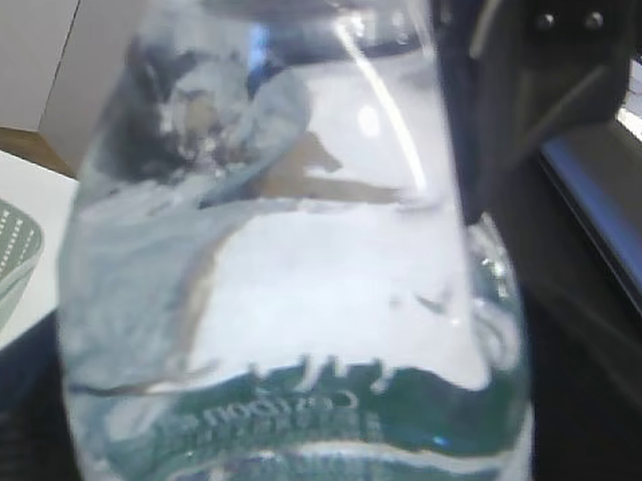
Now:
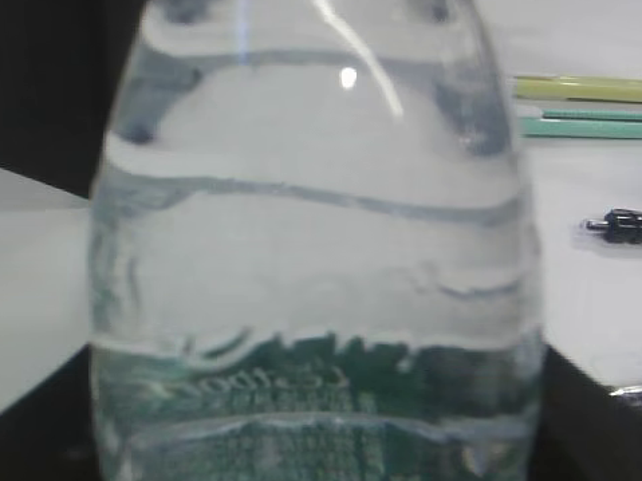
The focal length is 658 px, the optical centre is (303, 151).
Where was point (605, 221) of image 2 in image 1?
out of view
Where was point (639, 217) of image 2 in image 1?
out of view
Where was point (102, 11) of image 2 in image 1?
out of view
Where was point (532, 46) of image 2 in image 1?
out of view
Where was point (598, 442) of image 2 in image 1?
on the gripper
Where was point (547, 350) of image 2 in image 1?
on the gripper
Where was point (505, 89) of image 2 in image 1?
out of view
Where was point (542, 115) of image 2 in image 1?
out of view
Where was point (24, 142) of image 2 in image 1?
out of view
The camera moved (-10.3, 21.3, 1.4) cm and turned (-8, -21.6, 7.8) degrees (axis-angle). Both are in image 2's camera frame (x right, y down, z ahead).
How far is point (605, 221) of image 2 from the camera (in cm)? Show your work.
Same point in image 1: out of view, so can't triangulate
Depth ≈ 26.9 cm
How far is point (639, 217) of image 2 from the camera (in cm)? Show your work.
Same point in image 1: out of view, so can't triangulate
Depth ≈ 26.7 cm
